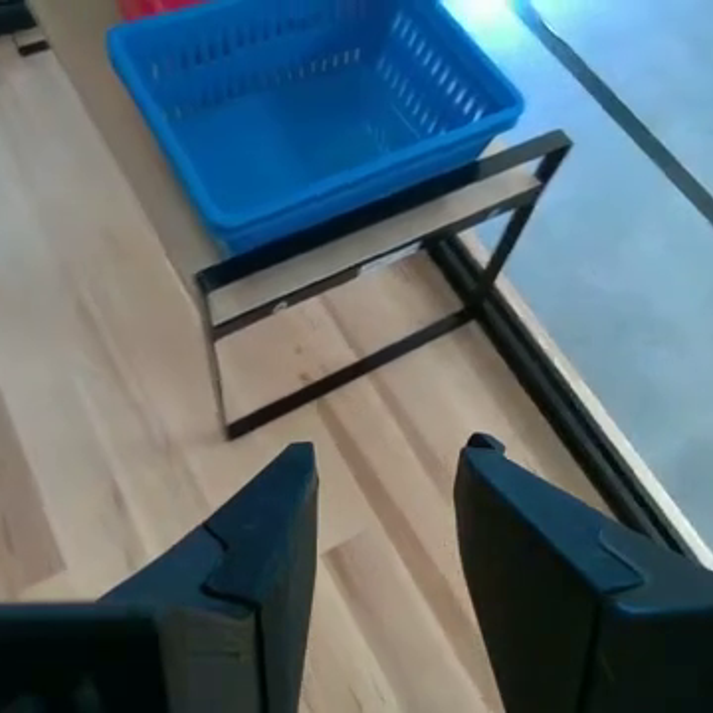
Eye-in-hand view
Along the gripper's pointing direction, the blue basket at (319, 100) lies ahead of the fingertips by 0.277 metres.
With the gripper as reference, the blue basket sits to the left.
